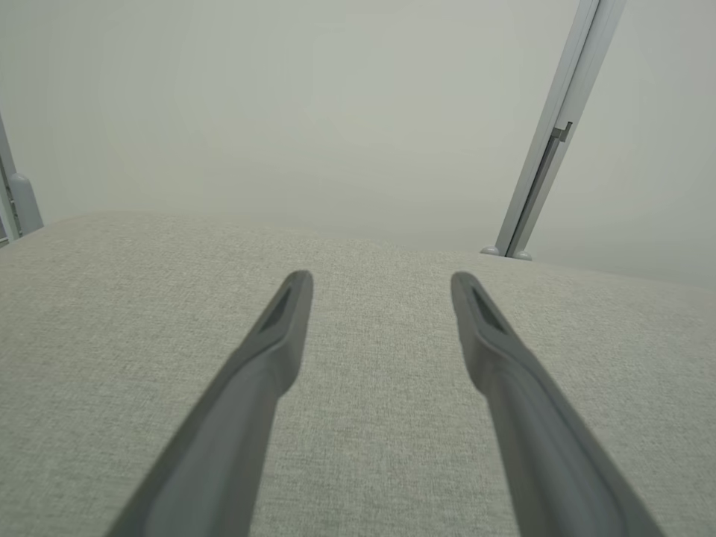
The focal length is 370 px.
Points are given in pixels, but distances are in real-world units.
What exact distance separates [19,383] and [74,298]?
84mm

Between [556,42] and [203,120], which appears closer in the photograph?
[556,42]

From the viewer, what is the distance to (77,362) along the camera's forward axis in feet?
0.78

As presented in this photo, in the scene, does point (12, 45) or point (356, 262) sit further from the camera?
point (12, 45)

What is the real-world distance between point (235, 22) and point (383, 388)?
2.059 feet

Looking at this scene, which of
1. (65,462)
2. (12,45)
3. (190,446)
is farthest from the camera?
(12,45)

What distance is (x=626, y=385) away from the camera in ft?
0.84

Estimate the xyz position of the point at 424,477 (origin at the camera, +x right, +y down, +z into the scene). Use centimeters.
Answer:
(3.5, 11.1, 19.2)

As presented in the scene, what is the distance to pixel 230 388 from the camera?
0.233 feet

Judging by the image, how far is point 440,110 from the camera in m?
0.62

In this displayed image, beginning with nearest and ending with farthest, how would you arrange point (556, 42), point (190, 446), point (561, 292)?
point (190, 446) < point (561, 292) < point (556, 42)

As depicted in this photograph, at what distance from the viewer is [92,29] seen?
0.62 meters

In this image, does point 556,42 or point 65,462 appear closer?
point 65,462

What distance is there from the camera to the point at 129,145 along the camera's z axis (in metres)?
0.72

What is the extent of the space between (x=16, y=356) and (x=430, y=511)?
0.26 metres

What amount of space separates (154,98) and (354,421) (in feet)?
2.28

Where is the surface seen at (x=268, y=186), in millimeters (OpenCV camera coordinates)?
(-174, -161, 728)

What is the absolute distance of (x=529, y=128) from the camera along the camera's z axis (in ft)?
2.01

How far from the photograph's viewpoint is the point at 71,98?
683mm

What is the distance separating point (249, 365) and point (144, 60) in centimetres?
75.4

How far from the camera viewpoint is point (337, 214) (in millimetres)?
743

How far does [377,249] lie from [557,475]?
367 mm

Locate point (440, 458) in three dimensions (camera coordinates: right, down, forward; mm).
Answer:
(46, 106, 201)
